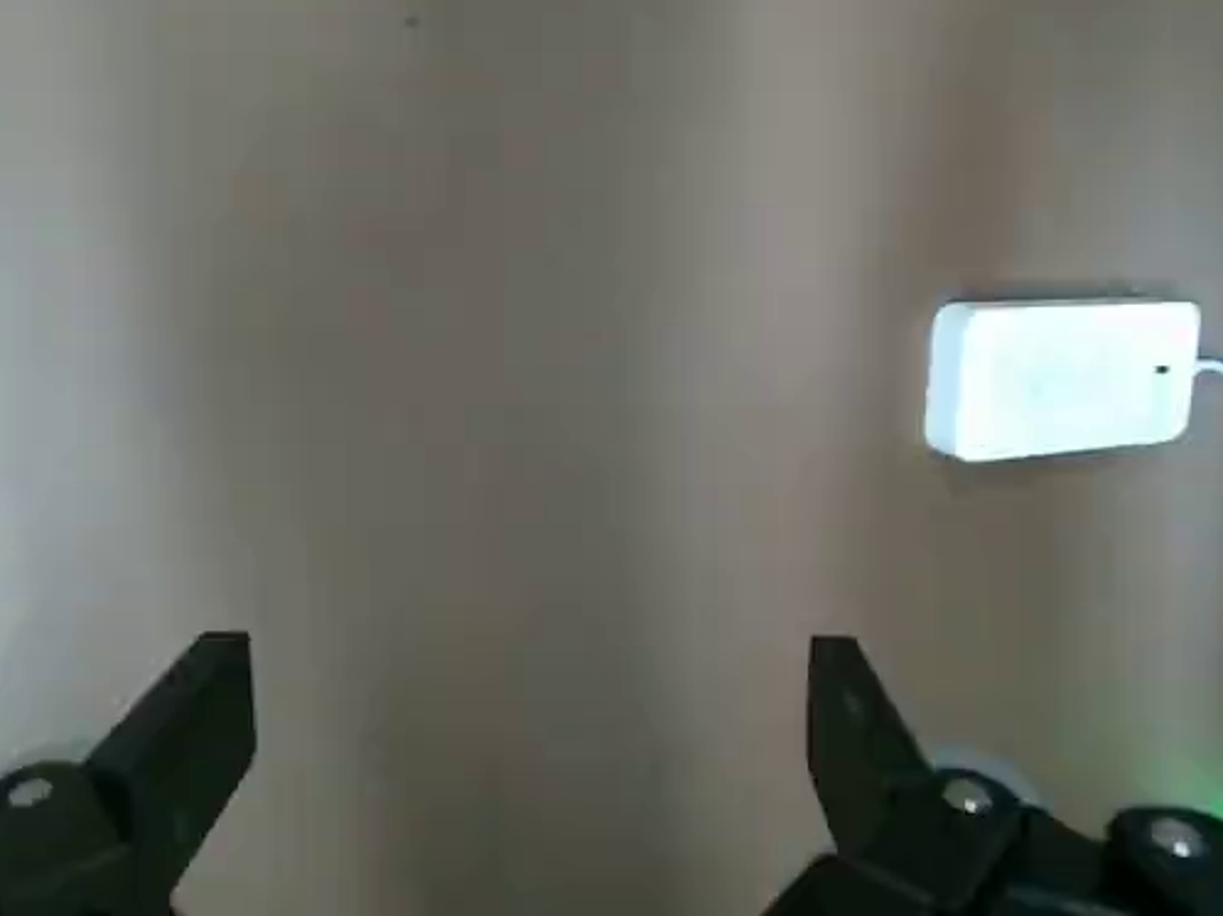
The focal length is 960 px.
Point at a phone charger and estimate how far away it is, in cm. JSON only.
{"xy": [1032, 376], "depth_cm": 52.7}
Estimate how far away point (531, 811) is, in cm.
48.5
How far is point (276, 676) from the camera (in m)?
0.425
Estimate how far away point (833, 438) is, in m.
0.521
